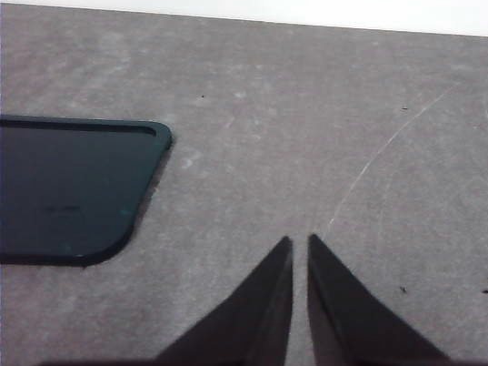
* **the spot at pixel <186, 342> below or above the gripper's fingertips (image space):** below
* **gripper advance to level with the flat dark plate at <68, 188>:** 0.171 m
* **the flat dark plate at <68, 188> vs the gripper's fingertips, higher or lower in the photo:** higher
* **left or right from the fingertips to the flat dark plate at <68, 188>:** left
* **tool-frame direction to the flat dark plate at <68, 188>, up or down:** down
